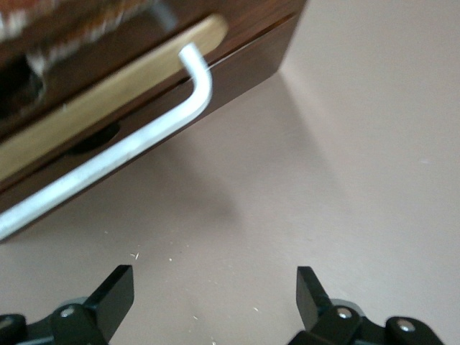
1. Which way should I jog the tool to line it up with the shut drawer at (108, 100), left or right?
left
